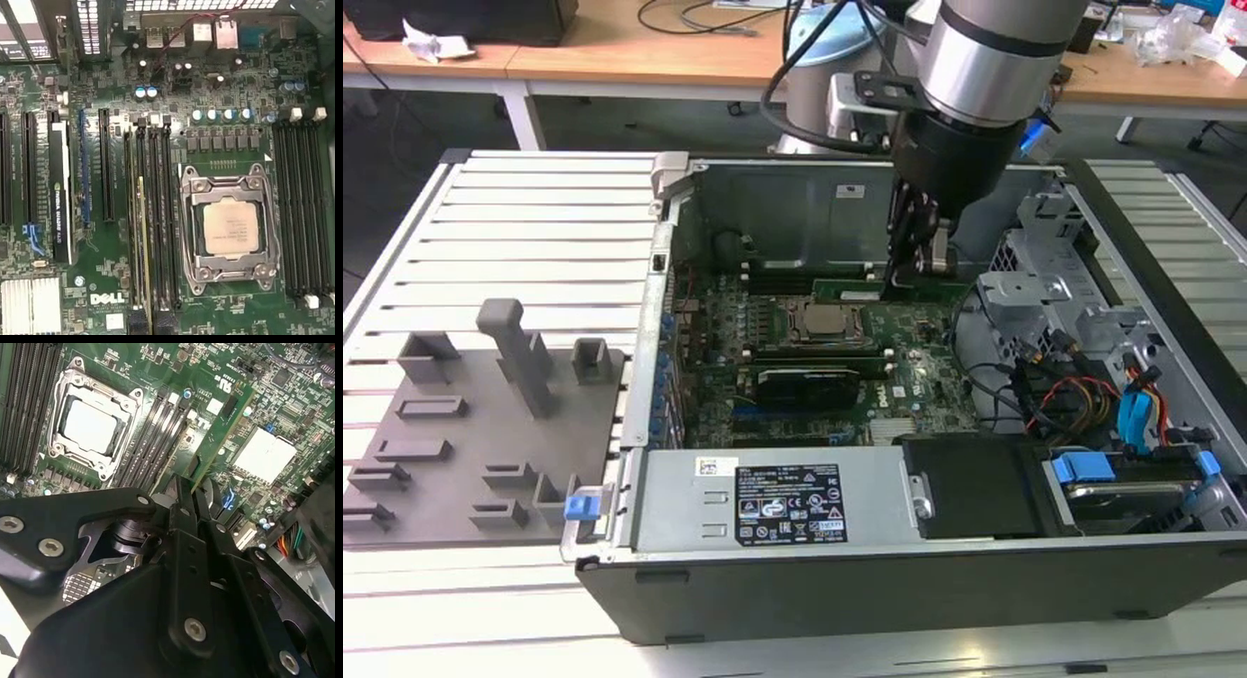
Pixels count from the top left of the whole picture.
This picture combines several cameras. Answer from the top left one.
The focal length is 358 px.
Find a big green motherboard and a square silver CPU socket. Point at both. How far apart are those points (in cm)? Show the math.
Big green motherboard: pixel (112, 266), depth ≈ 28.4 cm
Square silver CPU socket: pixel (230, 230), depth ≈ 28.2 cm
Difference across the image ≈ 9.8 cm
Depth difference = 28.4 - 28.2 = 0.2 cm
Straight-line distance = sqrt(difference across the image^2 + depth difference^2) = sqrt(9.8^2 + 0.2^2) = 9.8 cm
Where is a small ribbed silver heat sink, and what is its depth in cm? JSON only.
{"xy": [31, 306], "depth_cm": 27.0}
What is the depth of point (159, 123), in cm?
28.9
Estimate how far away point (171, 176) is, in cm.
28.8
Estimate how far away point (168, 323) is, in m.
0.145
